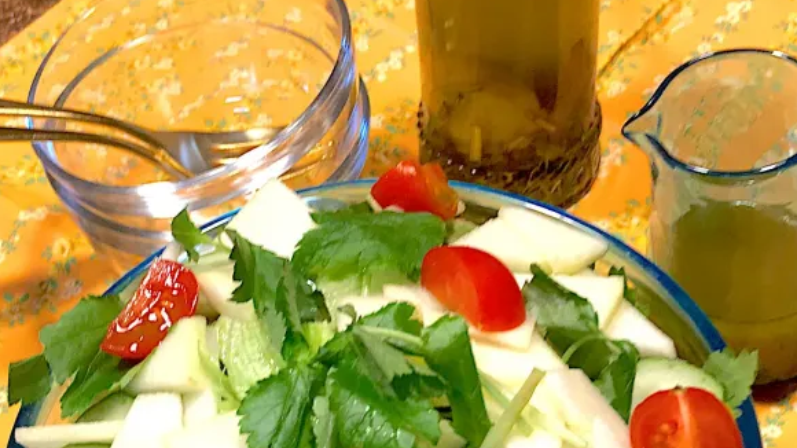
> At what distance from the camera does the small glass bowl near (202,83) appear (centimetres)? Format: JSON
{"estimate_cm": 59.6}
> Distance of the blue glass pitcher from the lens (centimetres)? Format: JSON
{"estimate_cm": 44.8}
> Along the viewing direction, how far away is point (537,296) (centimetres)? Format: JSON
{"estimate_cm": 40.9}
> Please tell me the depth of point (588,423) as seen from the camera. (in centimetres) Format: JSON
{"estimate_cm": 38.3}
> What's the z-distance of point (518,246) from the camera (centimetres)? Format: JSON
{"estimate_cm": 42.2}
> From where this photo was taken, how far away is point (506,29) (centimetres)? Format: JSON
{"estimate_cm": 49.4}
